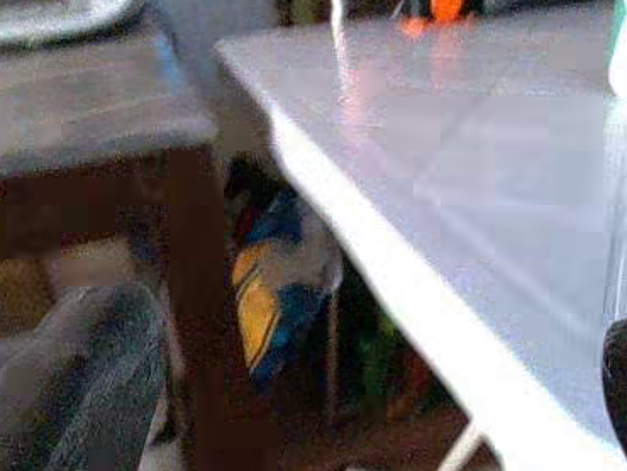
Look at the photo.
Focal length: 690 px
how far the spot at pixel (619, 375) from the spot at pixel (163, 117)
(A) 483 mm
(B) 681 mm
(A) 483 mm
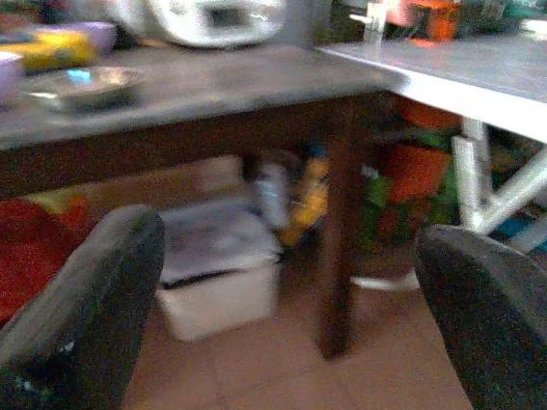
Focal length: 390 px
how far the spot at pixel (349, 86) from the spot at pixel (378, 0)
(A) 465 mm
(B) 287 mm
(A) 465 mm
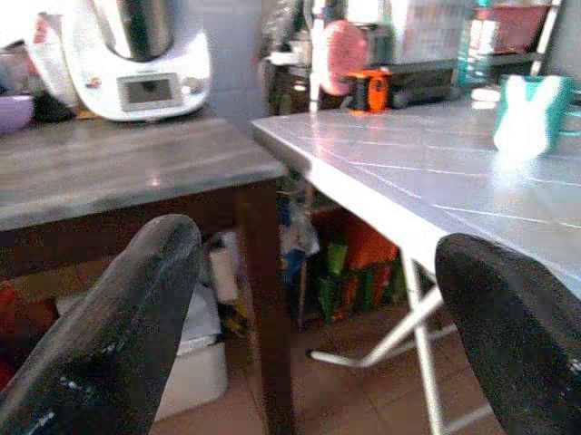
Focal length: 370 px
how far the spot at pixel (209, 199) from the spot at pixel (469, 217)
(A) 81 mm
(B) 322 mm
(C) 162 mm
(B) 322 mm
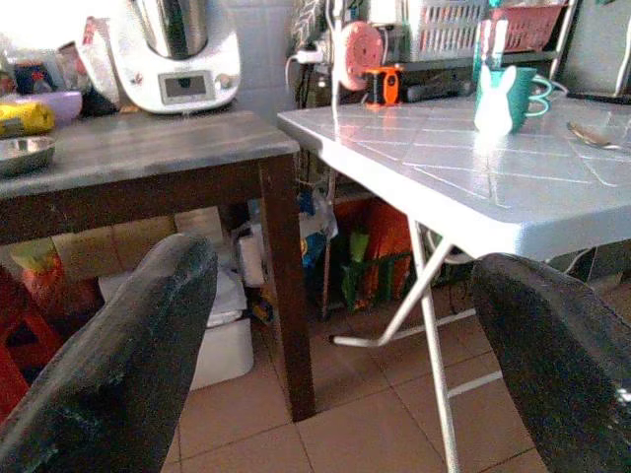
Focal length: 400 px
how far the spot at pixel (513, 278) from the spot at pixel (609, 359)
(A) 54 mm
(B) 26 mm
(B) 26 mm
